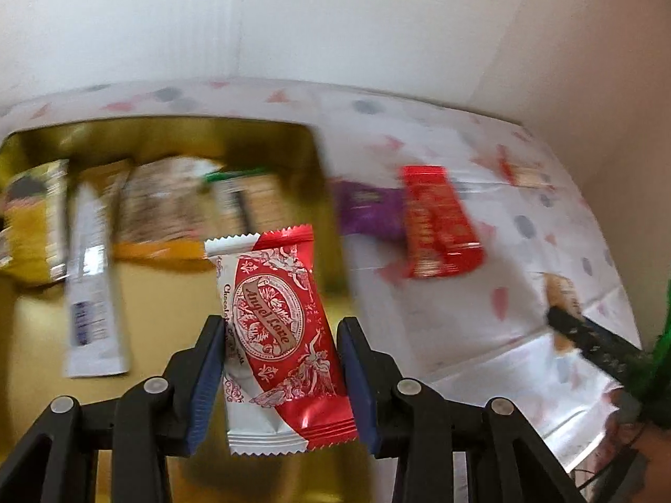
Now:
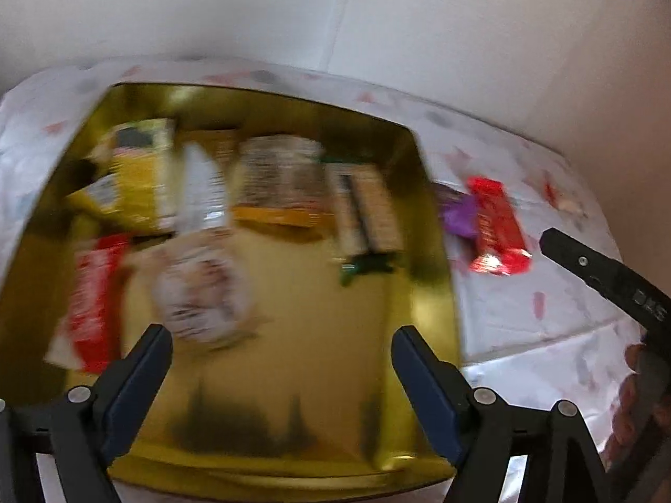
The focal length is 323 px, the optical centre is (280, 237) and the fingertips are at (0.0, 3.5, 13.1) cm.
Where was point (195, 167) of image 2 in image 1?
[83, 208]
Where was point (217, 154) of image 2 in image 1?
[104, 190]
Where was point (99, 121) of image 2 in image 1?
[1, 173]
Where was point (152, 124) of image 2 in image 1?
[46, 169]
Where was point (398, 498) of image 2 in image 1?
out of view
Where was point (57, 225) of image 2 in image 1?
out of view
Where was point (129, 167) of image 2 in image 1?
[19, 220]
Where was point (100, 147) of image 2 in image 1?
[0, 201]
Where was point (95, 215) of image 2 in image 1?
out of view
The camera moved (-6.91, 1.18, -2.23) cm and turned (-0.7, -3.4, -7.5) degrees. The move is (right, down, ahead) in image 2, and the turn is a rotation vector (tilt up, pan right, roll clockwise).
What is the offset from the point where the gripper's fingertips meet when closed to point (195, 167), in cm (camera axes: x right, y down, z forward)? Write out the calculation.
Match in image 1: (83, 208)
Lens distortion: too large to triangulate
Depth ≈ 25.3 cm
Right of the camera ≈ -7.0 cm
Down from the camera ≈ -5.7 cm
From the fingertips = (right, down, depth) − fingertips = (-7.0, -5.7, 25.3) − (0.0, 3.5, 13.1) = (-7.0, -9.2, 12.2) cm
Is that point where the fingertips would close? no
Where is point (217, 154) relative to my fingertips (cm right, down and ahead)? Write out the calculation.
Match in image 1: (104, 190)
Lens distortion: too large to triangulate
Depth ≈ 26.1 cm
Right of the camera ≈ -5.3 cm
Down from the camera ≈ -7.0 cm
From the fingertips = (right, down, depth) − fingertips = (-5.3, -7.0, 26.1) − (0.0, 3.5, 13.1) = (-5.3, -10.5, 13.0) cm
Is that point where the fingertips would close? no
